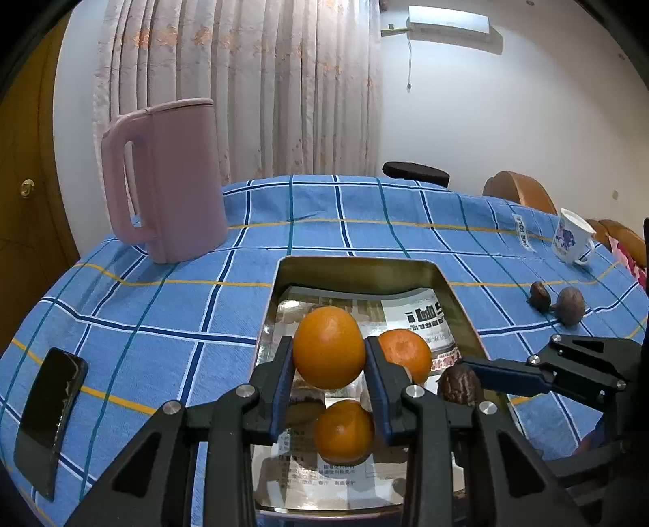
Does the spot at pixel (x=242, y=166) sit beyond the 30 in mark from the camera? (yes/no)
Answer:
yes
Please tell me the depth of the spot at pixel (x=496, y=281) as seen from the camera. Give it in inches. No need to be exact.
Answer:
11 in, roughly.
Checking: how far is the spot at pixel (x=417, y=142) from my camera right now? Give it in inches. No need to be exact.
Answer:
86 in or so.
How far are the blue checked tablecloth at (x=365, y=211) and the spot at pixel (x=417, y=142) from each other? Give it in inches. No need to be exact.
Answer:
My estimate is 94 in.
